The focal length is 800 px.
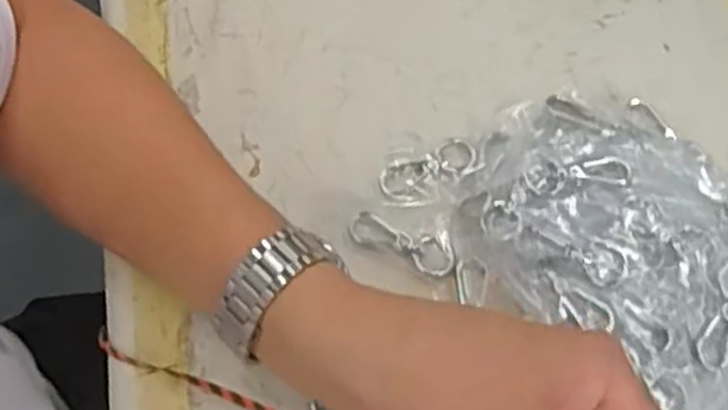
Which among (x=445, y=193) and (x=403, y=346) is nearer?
(x=403, y=346)

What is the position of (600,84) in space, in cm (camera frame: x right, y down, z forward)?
(14.2, -7.3, 47.1)

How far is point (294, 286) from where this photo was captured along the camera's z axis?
326 mm

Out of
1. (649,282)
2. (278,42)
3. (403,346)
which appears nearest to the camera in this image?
(403,346)

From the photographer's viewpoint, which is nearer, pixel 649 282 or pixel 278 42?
pixel 649 282

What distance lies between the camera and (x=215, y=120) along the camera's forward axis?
0.45 metres

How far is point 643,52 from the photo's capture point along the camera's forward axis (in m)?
0.48

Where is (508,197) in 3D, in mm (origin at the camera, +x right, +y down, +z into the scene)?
(76, -5, 423)

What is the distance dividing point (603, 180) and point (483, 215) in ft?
0.22

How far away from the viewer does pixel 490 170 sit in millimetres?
431

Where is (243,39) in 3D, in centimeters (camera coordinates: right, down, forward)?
(-7.1, -9.9, 46.6)

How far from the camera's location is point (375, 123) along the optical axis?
452mm

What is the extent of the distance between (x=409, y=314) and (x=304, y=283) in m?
0.04

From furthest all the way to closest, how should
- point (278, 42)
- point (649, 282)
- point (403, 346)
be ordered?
point (278, 42) → point (649, 282) → point (403, 346)

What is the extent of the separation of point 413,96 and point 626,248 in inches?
5.65

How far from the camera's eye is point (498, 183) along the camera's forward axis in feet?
1.40

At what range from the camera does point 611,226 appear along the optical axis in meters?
0.41

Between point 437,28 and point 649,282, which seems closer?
point 649,282

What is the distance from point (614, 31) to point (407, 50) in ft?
0.43

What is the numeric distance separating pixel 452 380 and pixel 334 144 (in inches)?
7.15

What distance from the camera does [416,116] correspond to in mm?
456

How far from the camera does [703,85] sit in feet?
1.56

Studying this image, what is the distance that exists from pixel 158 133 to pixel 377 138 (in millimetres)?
135
